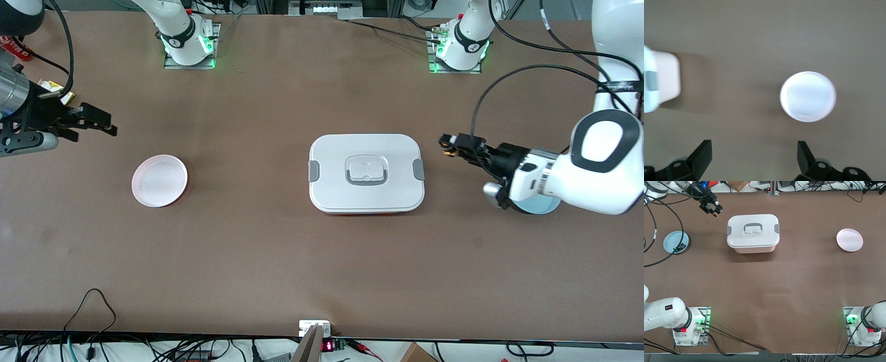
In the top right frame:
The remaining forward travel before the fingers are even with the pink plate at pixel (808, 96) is 362 mm.
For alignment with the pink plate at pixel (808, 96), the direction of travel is right.
